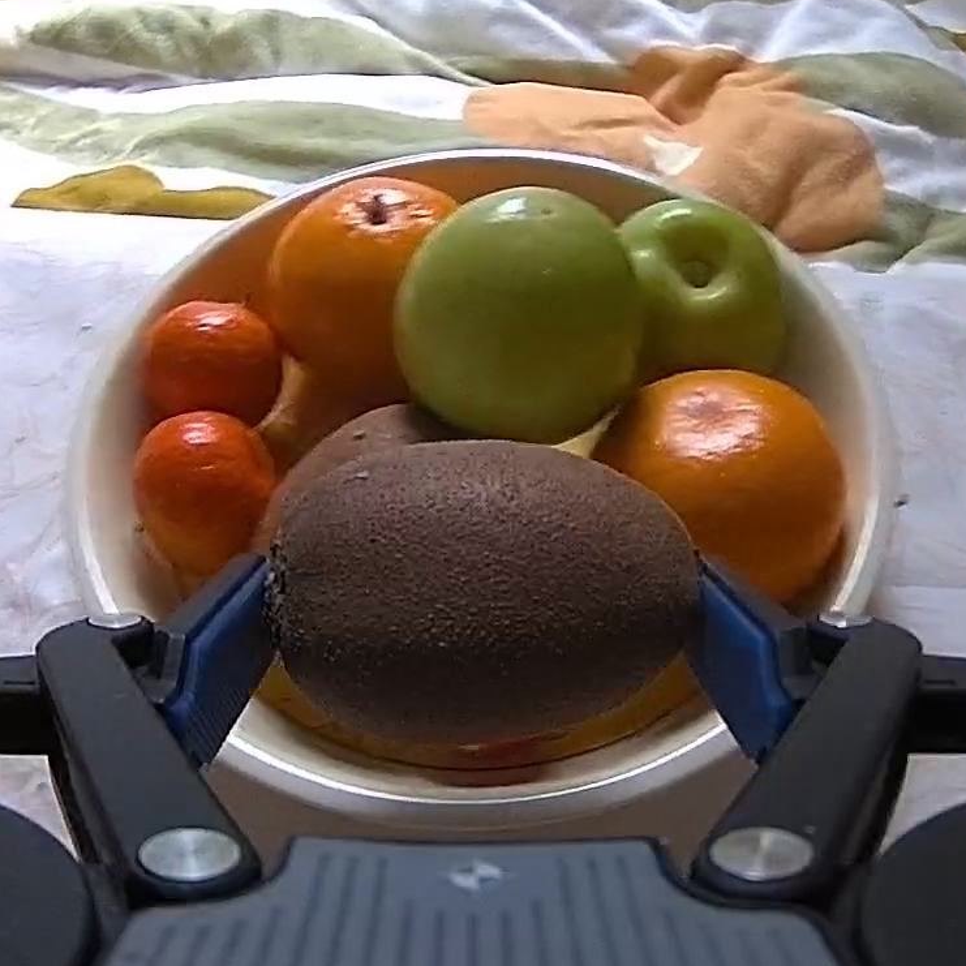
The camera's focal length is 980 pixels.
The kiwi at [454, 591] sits 11.7 centimeters from the camera.
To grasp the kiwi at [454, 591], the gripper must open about 5.6 centimeters.
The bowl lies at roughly 16.8 centimeters from the camera.
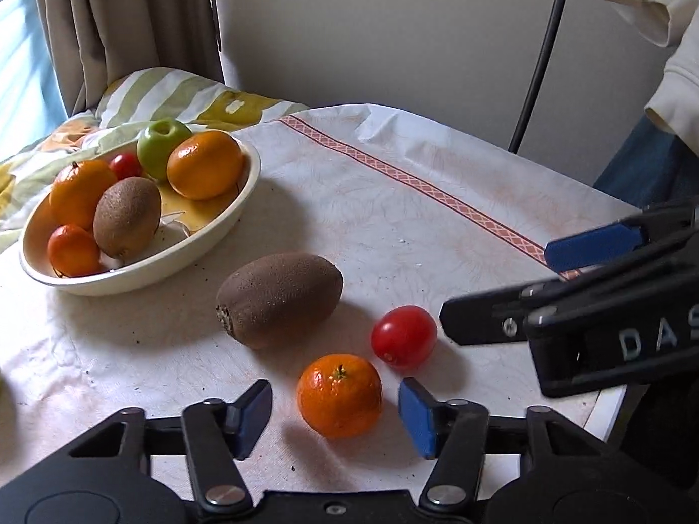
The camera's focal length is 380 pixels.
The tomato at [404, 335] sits 17.4 centimeters from the camera.
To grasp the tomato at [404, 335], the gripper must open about 3.0 centimeters.
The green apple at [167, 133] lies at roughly 26.9 centimeters from the camera.
